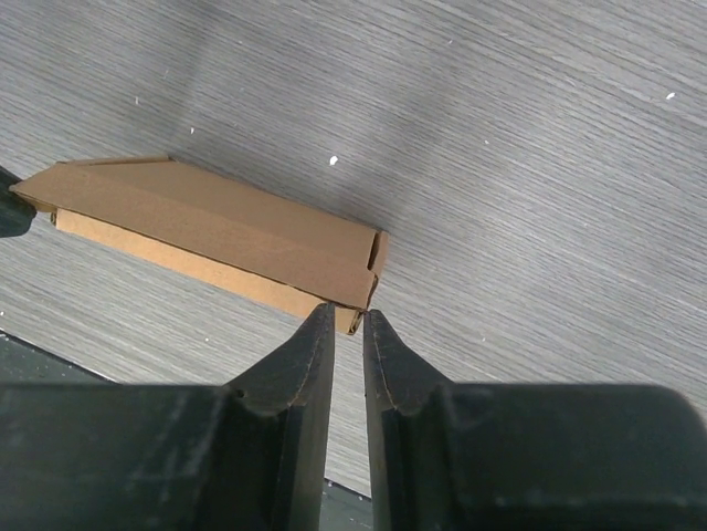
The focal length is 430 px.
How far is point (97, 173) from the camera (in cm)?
16.7
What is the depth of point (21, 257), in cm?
26.7
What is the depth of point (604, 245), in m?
0.234
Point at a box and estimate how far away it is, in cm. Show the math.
Position in the image: (261, 246)
Edge pixels: (44, 170), (376, 286)
Apparent span = sqrt((376 - 44)^2 + (286 - 170)^2) = 352 px
Physical span ≈ 12.9 cm
Distance = focal length * physical span / apparent span = 430 * 12.9 / 352 = 15.8 cm
